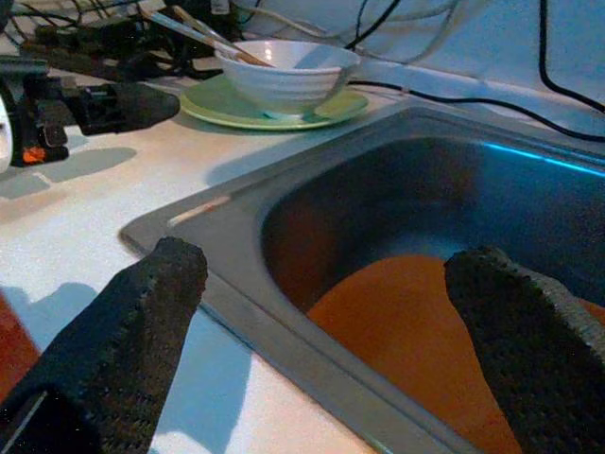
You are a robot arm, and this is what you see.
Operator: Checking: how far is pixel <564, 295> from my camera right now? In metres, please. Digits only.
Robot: 0.07
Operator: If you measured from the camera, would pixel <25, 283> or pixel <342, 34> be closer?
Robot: pixel <25, 283>
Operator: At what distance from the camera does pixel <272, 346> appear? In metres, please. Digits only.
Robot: 0.18
